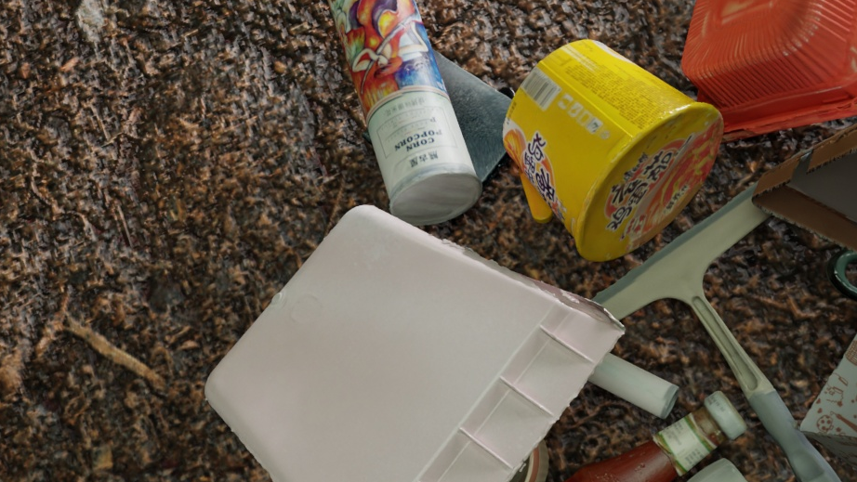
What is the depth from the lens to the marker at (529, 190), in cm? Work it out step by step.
Edge pixels: (500, 88), (543, 223)
True span across the line of sight ≈ 11.6 cm
Span in the image = √((543 - 500)² + (223 - 88)²) = 142 px
Focal length ≈ 850 px
Distance from the camera = focal length × true span / span in the image = 850 × 11.6 / 142 = 69.4 cm
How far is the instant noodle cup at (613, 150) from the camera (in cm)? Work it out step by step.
Edge pixels: (512, 98), (691, 199)
True span across the line of sight ≈ 15.1 cm
Span in the image = √((691 - 512)² + (199 - 98)²) = 206 px
Distance from the camera = focal length × true span / span in the image = 850 × 15.1 / 206 = 62.3 cm
